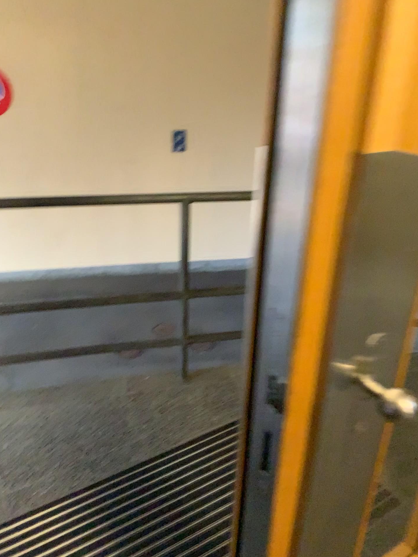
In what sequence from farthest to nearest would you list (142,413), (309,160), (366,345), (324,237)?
(142,413)
(366,345)
(324,237)
(309,160)

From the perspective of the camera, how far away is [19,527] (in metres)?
1.55

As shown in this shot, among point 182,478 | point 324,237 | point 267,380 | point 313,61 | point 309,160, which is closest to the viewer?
point 313,61

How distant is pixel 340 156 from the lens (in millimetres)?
471

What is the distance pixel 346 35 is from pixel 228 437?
5.64 feet

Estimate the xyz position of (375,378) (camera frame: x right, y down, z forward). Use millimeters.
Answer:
(242, 145, 680)

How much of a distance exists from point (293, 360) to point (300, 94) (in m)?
0.31

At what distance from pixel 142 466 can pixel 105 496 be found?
0.59 ft

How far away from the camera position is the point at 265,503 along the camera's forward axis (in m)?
0.69

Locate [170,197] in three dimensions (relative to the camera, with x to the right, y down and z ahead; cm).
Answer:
(-16, -34, 197)

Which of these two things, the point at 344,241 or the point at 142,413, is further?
the point at 142,413

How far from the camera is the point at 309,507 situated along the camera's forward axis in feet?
2.34

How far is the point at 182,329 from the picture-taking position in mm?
2206

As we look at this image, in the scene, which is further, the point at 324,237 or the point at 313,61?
the point at 324,237

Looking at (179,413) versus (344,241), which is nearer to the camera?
(344,241)

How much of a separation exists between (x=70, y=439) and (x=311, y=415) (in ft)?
5.09

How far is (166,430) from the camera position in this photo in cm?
197

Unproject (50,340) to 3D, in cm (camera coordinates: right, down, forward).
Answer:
(-143, 56, 421)

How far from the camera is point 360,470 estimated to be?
30.4 inches

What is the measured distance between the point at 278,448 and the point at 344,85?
456 mm

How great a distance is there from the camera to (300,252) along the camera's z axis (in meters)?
0.51

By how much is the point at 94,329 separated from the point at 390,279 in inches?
156

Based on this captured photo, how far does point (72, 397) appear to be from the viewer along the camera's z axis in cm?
213
